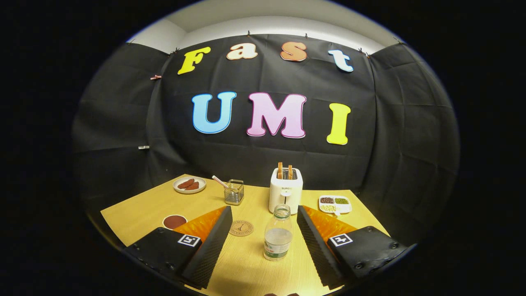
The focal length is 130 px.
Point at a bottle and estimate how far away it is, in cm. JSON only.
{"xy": [278, 229], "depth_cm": 21.6}
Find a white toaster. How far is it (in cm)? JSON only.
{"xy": [285, 188], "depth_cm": 45.5}
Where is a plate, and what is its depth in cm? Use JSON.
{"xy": [181, 180], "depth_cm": 68.2}
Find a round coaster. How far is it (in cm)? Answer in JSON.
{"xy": [241, 228], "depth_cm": 38.5}
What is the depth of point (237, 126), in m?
0.77
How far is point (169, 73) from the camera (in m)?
0.76
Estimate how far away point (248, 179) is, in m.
0.82
